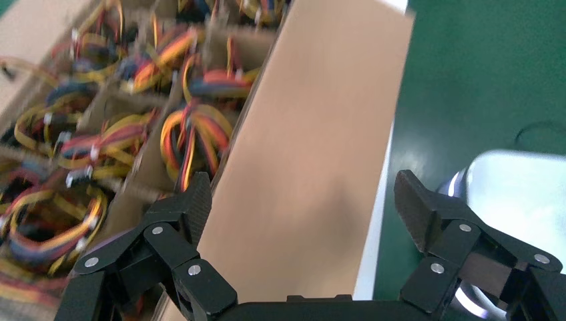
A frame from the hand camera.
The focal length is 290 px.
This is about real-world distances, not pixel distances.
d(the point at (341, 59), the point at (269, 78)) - 3.0 inches
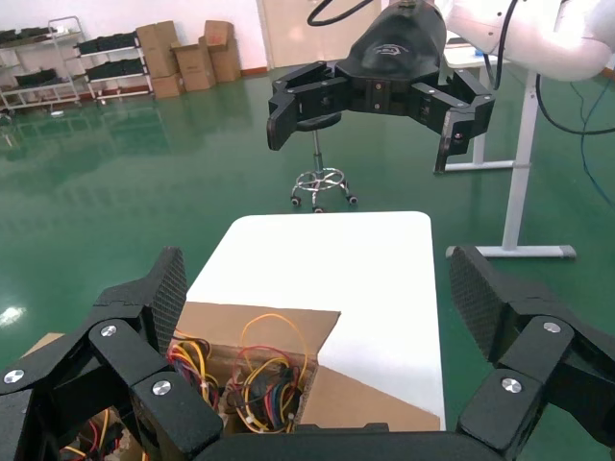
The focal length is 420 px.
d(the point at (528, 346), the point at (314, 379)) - 13.2 inches
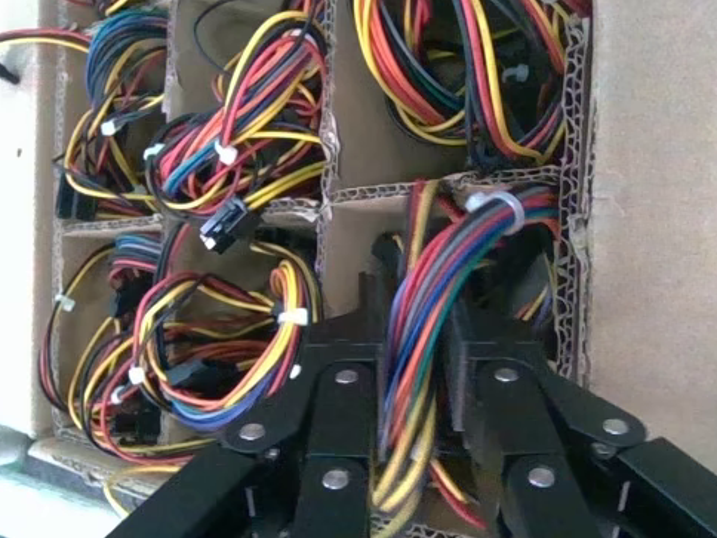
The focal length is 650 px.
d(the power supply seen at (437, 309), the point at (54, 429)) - 9.0 inches
